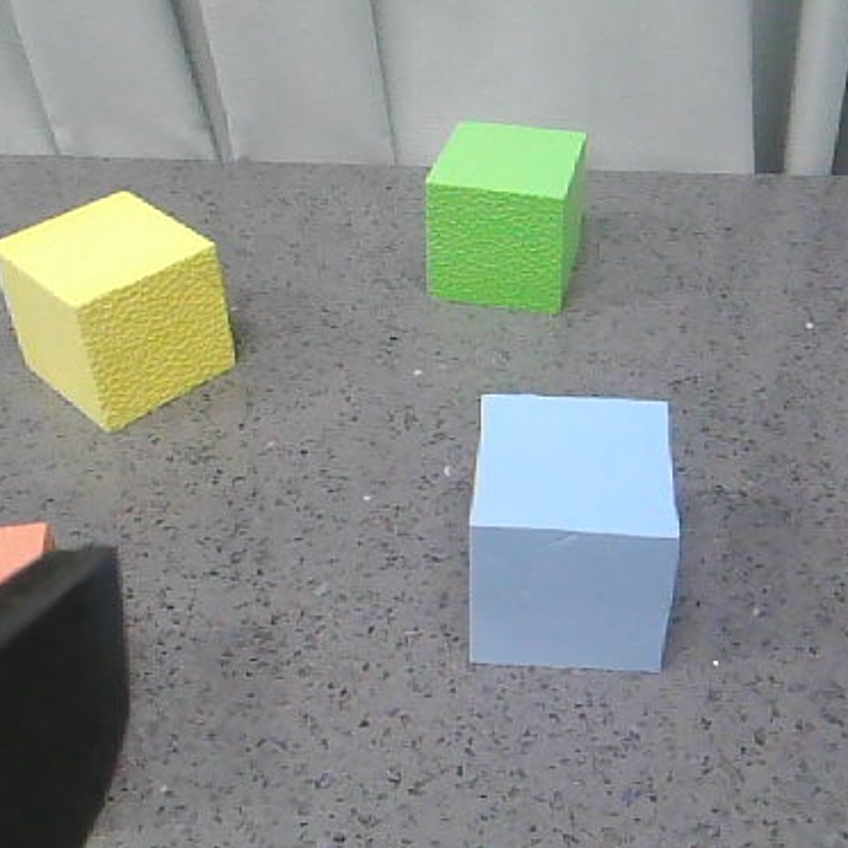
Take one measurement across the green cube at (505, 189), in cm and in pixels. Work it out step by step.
Actual span ≈ 8.1 cm
Edge pixels: (495, 304), (511, 126)
Apparent span = √((511 - 495)² + (304 - 126)²) = 179 px
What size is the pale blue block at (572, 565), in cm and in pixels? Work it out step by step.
Actual span ≈ 8.2 cm
Edge pixels: (568, 667), (580, 400)
Apparent span = √((580 - 568)² + (667 - 400)²) = 267 px
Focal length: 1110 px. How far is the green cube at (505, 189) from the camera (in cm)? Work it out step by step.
Depth = focal length · actual span / apparent span = 1110 · 8.1 / 179 = 50.2 cm
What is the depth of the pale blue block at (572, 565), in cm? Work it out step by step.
Depth = focal length · actual span / apparent span = 1110 · 8.2 / 267 = 34.1 cm
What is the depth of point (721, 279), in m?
0.523
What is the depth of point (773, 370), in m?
0.468
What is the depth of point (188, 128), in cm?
60.1
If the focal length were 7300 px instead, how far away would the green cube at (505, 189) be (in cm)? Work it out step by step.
Depth = focal length · actual span / apparent span = 7300 · 8.1 / 179 = 330.3 cm
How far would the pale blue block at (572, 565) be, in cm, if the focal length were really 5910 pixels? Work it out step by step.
Depth = focal length · actual span / apparent span = 5910 · 8.2 / 267 = 181.5 cm
